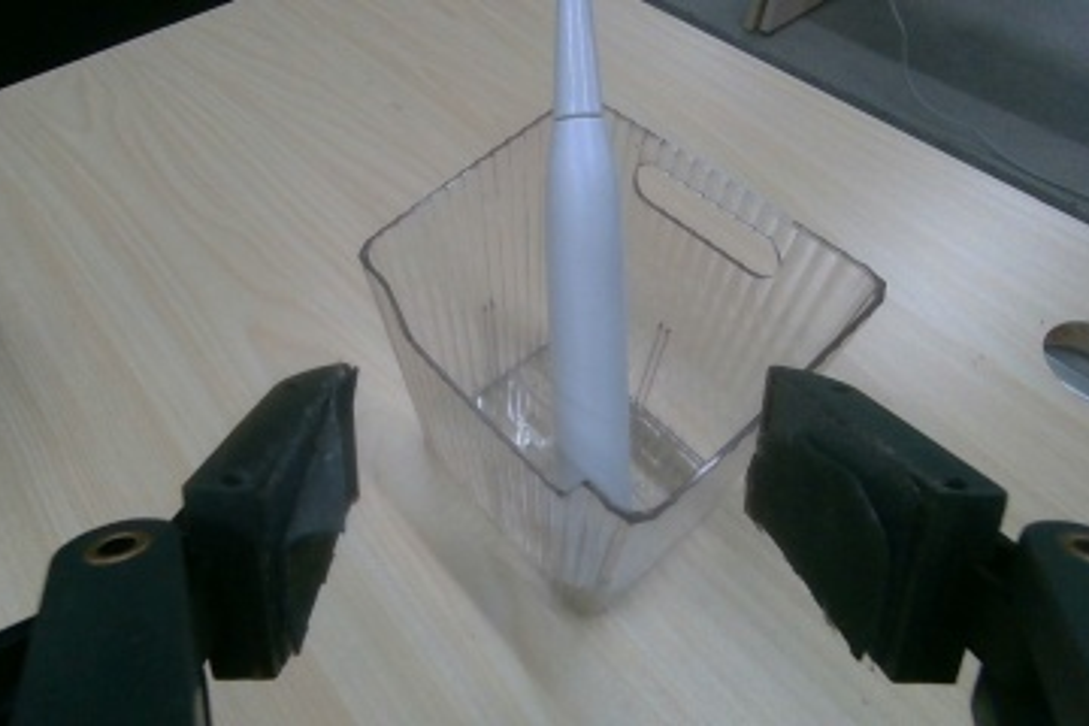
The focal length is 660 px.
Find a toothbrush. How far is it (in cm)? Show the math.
Location: (585, 273)
Endpoints: (545, 258), (621, 254)
Size in the image = sqrt((621 - 545)^2 + (258 - 254)^2) = 76 px
Physical size: about 2.3 cm
Distance from the camera = focal length * physical size / size in the image = 660 * 2.3 / 76 = 20.0 cm
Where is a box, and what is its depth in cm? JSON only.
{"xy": [706, 331], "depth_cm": 22.4}
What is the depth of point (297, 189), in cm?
35.8
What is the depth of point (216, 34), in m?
0.45
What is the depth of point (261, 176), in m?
0.36
